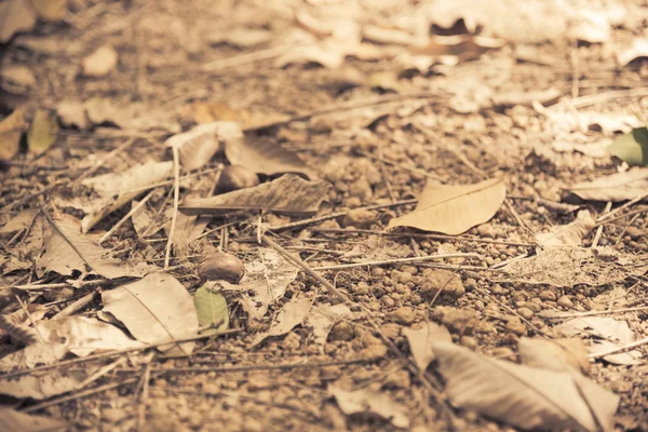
the curled dry leaf at x=266, y=198 depth - 18.0 in
spatial distance the curled dry leaf at x=266, y=198 to the thin twig at x=397, y=261 - 3.1 in
the small stone at x=441, y=283 camera distance - 16.2 in
which farther the spot at x=535, y=27 vs the green leaf at x=211, y=309 - The spot at x=535, y=27
the thin twig at x=397, y=261 distance from lens - 16.8 in
range to the brown nut at x=221, y=268 - 16.2 in
the spot at x=516, y=44 to the spot at x=197, y=179 depth separation - 4.1 in
